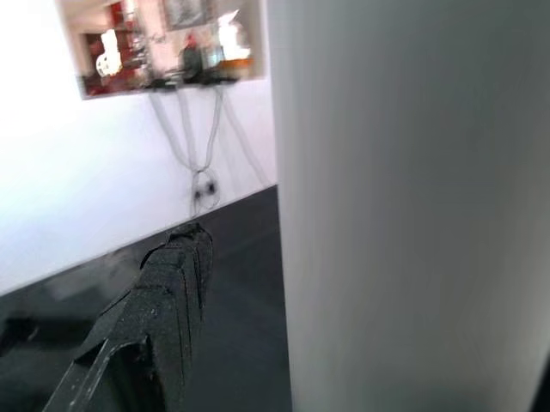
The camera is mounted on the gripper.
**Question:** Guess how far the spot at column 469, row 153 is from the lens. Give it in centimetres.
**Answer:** 3.6

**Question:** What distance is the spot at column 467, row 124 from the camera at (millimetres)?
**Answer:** 35

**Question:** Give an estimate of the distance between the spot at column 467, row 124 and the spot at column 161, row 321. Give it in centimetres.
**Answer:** 6.0

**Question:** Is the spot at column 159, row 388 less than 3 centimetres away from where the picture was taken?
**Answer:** no

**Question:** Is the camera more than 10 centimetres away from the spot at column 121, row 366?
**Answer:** no

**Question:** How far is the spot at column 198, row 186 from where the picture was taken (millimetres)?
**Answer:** 996

